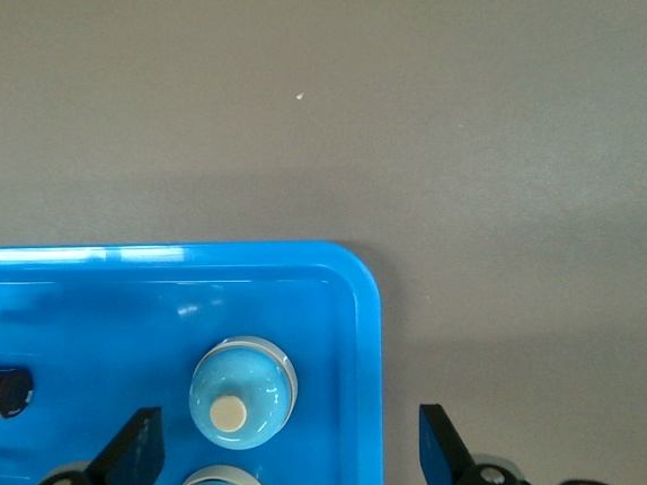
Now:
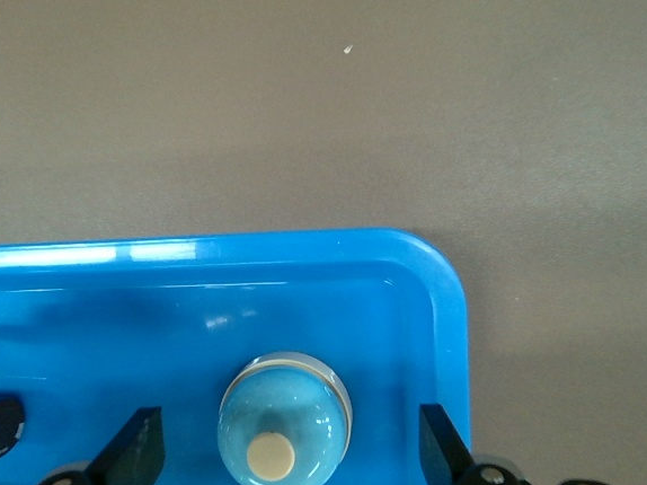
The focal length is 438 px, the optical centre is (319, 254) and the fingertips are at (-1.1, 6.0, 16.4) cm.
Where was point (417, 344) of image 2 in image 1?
[345, 332]
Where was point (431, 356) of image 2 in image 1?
[354, 342]
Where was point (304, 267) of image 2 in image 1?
[260, 270]
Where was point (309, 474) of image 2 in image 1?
[258, 429]
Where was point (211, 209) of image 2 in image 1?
[188, 220]
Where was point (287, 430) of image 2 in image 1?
[242, 394]
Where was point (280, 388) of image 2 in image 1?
[239, 363]
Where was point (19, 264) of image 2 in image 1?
[31, 262]
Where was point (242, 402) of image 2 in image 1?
[209, 373]
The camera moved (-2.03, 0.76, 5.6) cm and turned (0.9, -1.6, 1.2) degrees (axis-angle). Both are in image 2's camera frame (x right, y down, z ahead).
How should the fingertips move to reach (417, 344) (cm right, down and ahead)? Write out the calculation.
Match in image 1: (345, 332)
Lens distortion: small
Corrected for the turn = (345, 332) rotated by (-0.9, 1.6, -1.2) degrees = (359, 339)
Shift in x = 359 - 417 = -58 px
Pixels from centre = 359 - 319 = 40 px
Depth = (focal length * move right - pixels from centre * move ahead) / shift = (438 * (-2.03) - 40 * 5.6) / (-58) = (-889.14 - 224) / (-58) = -1113.14 / (-58) = 19.2 cm
Right of the camera = (x - centre x) * depth / focal length = (417 - 319) * 19.2 / 438 = 4.3 cm
Down from the camera = (y - centre y) * depth / focal length = (344 - 254) * 19.2 / 438 = 3.9 cm
Offset = (right, down, depth) - fingertips = (4.3, 3.9, 19.2) - (-1.1, 6.0, 16.4) = (5.4, -2.1, 2.8) cm
Would closing now pinch that exact spot? no
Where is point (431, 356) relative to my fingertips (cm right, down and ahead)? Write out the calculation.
Match in image 1: (354, 342)
Lens distortion: small
Corrected for the turn = (354, 342) rotated by (-0.9, 1.6, -1.2) degrees = (368, 349)
Shift in x = 368 - 431 = -63 px
Pixels from centre = 368 - 319 = 49 px
Depth = (focal length * move right - pixels from centre * move ahead) / shift = (438 * (-2.03) - 49 * 5.6) / (-63) = (-889.14 - 274.4) / (-63) = -1163.54 / (-63) = 18.5 cm
Right of the camera = (x - centre x) * depth / focal length = (431 - 319) * 18.5 / 438 = 4.7 cm
Down from the camera = (y - centre y) * depth / focal length = (356 - 254) * 18.5 / 438 = 4.3 cm
Offset = (right, down, depth) - fingertips = (4.7, 4.3, 18.5) - (-1.1, 6.0, 16.4) = (5.8, -1.7, 2.1) cm
Would closing now pinch that exact spot? no
